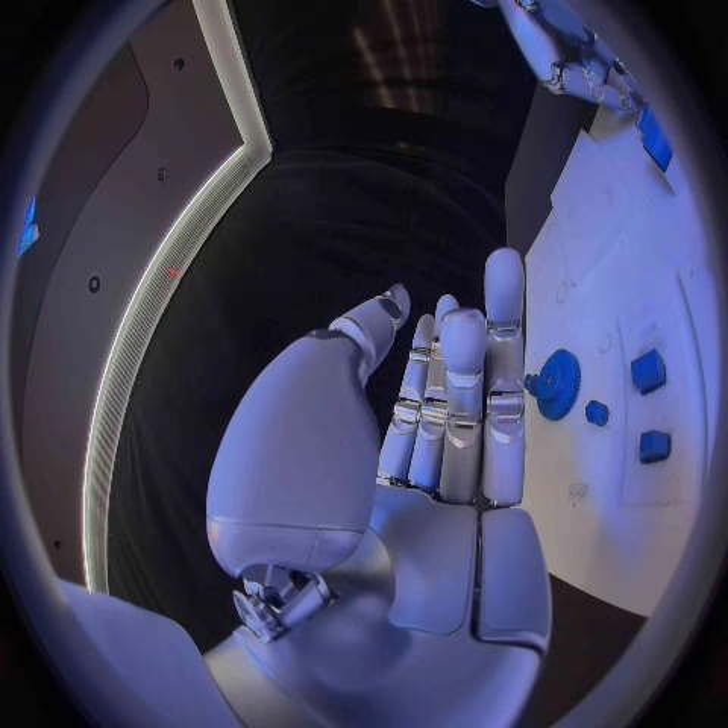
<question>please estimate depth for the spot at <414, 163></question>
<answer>Roughly 34.3 inches</answer>
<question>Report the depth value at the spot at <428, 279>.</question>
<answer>Roughly 26.8 inches</answer>
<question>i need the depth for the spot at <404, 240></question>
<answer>Roughly 28.9 inches</answer>
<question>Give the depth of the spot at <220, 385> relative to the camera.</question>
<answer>Roughly 25.5 inches</answer>
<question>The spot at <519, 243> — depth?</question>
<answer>Roughly 16.5 inches</answer>
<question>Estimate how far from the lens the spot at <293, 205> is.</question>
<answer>Roughly 33.8 inches</answer>
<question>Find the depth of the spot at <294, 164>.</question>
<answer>Roughly 38.7 inches</answer>
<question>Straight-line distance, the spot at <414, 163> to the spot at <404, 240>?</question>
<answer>Roughly 19.8 inches</answer>
